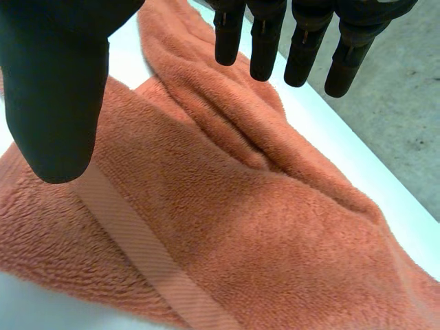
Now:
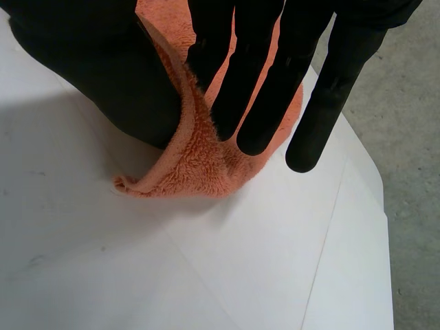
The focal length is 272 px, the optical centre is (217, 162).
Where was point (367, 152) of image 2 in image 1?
out of view
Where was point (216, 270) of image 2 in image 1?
out of view
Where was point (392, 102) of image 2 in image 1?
out of view
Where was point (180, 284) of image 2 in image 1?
out of view
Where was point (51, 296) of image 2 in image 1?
out of view
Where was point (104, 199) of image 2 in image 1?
out of view
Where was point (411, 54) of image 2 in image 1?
out of view
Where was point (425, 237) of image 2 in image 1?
out of view
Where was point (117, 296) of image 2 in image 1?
out of view
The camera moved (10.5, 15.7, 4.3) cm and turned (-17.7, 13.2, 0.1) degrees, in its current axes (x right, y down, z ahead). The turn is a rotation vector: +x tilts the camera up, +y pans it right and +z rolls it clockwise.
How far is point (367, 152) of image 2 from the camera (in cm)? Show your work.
Same point in image 1: out of view, so can't triangulate
Depth ≈ 59.0 cm
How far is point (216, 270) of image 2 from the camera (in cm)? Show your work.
Same point in image 1: out of view, so can't triangulate
Depth ≈ 15.0 cm
